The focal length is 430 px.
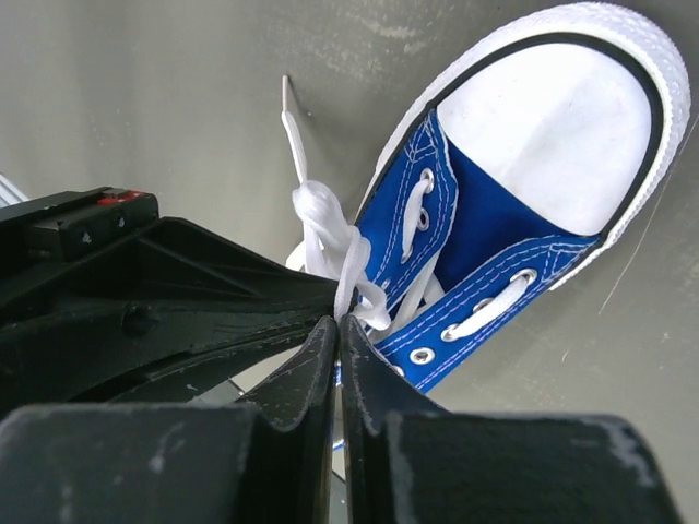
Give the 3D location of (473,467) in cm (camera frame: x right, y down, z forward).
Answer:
(0.9, 1.5, 3.1)

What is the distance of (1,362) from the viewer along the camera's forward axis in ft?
0.275

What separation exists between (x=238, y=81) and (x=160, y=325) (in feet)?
0.584

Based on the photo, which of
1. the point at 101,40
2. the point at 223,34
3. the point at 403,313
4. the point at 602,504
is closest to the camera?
the point at 602,504

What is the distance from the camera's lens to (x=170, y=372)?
0.399ft

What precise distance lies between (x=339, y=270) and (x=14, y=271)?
0.101m

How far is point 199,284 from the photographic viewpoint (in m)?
0.145

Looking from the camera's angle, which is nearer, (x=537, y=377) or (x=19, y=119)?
(x=537, y=377)

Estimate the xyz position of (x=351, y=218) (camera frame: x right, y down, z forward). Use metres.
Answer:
(0.001, -0.026, 0.240)

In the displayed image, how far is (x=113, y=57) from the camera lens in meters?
0.298

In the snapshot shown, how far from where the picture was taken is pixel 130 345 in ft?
0.361

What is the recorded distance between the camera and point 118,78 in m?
0.305

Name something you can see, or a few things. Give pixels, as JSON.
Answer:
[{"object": "white lace", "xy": [321, 213]}]

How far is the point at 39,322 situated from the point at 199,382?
0.165 feet

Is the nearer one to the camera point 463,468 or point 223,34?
point 463,468

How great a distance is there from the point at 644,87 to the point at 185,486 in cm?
14.1

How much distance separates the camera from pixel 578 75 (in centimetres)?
12.1

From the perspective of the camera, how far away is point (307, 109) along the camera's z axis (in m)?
0.226
